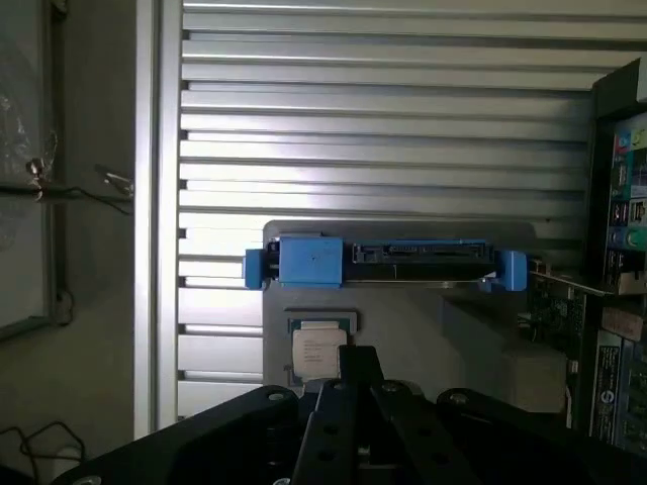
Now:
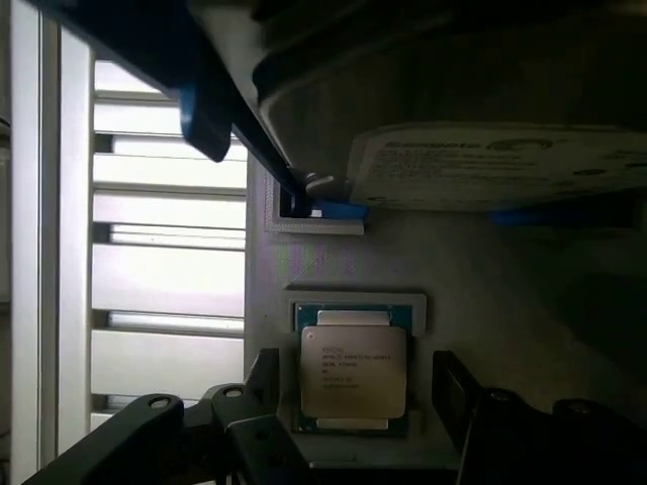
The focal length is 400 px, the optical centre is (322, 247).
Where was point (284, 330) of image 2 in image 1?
[284, 332]
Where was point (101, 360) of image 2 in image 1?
[183, 351]
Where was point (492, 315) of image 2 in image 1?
[394, 322]
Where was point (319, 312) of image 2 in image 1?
[302, 322]
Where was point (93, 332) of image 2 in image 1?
[179, 336]
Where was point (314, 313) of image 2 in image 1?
[299, 323]
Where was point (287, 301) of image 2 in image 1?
[285, 317]
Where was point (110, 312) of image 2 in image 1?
[188, 325]
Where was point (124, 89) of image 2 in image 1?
[195, 204]
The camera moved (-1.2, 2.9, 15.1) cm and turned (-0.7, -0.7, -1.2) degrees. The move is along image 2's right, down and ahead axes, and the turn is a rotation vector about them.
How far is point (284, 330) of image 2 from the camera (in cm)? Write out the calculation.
Same point in image 1: (284, 332)
Lens distortion: small
Without the rotation = (284, 332) rotated by (0.7, 0.7, 1.2) degrees = (287, 326)
Disparity in y = 326 - 330 = -4 px, too small to triangulate
Depth ≈ 16.2 cm
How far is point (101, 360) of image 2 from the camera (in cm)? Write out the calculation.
Same point in image 1: (183, 351)
Lens distortion: small
Without the rotation = (183, 351) rotated by (0.7, 0.7, 1.2) degrees = (187, 343)
Disparity in x = 187 - 101 = 86 px
Pixels from centre = 187 - 322 = -135 px
Depth = (focal length · move right - pixels from centre · move ahead) / disparity = (400 · (-1.2) - (-135) · 15.1) / 86 = (-480 - (-2038.5)) / 86 = 1558.5 / 86 = 18.1 cm
